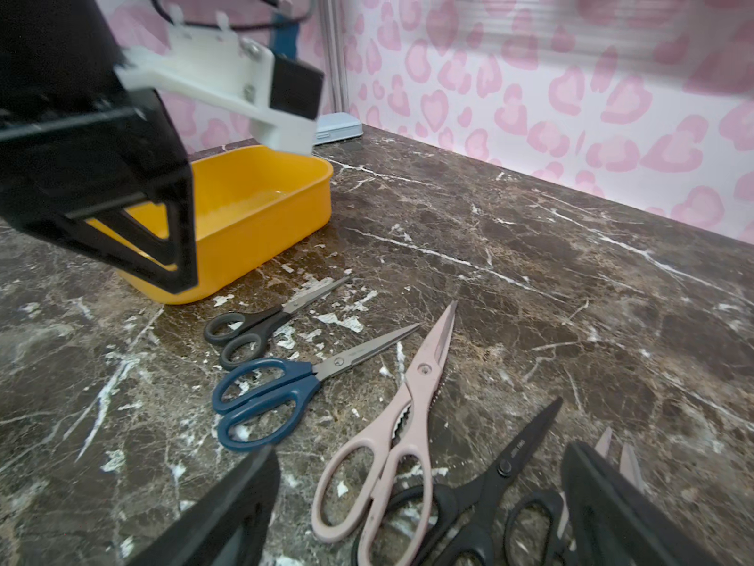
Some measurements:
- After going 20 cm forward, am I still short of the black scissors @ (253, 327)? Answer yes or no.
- No.
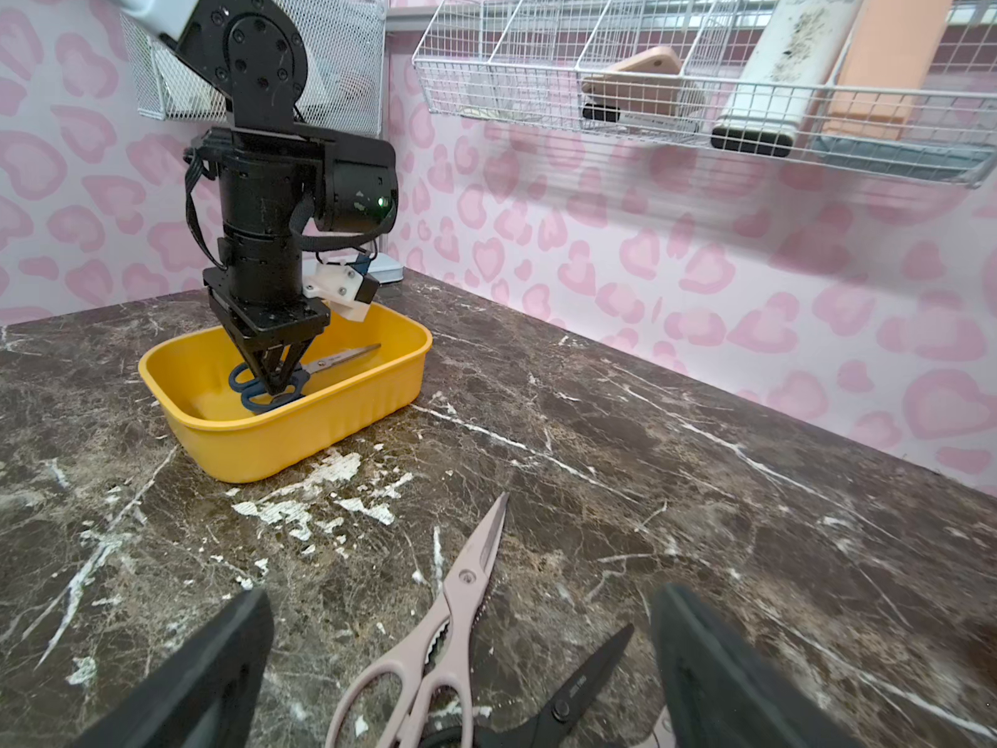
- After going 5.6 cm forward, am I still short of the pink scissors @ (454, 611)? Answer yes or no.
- Yes.
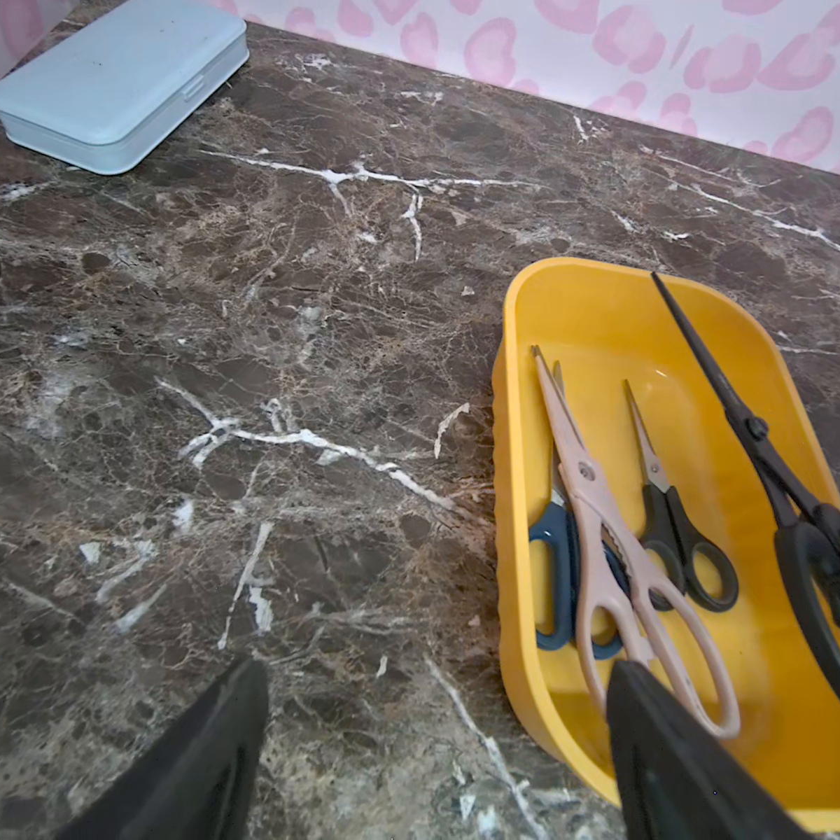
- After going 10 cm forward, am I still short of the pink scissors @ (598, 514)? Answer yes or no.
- Yes.
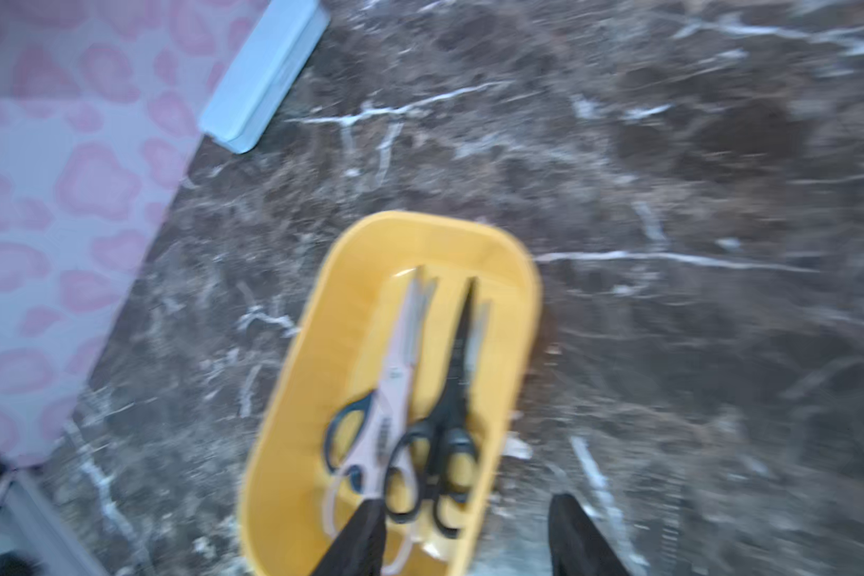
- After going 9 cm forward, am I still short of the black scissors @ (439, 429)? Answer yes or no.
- Yes.
